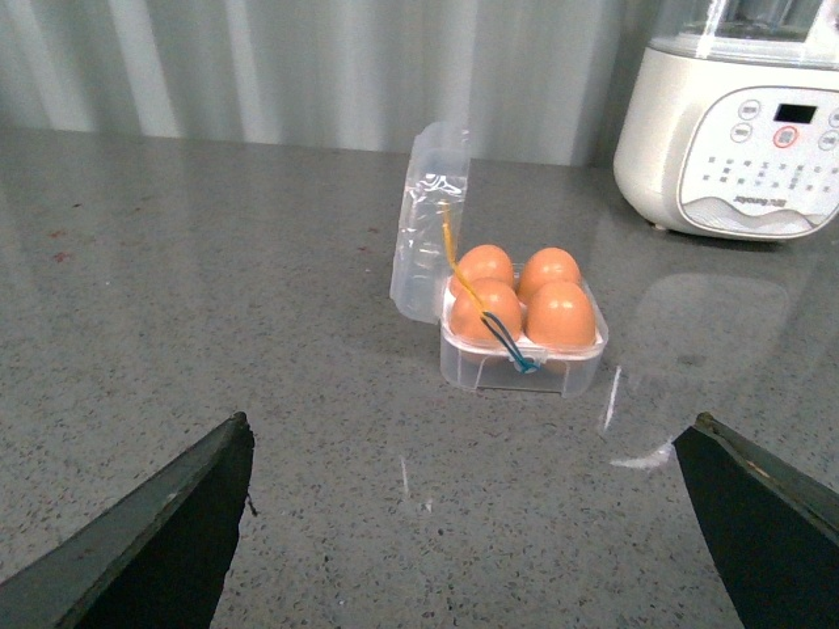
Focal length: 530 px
Is the box at (525, 364) positioned to the left or right of the gripper in this frame? right
depth from camera for the box at (525, 364)
(Unit: inches) Just the number. 11.8
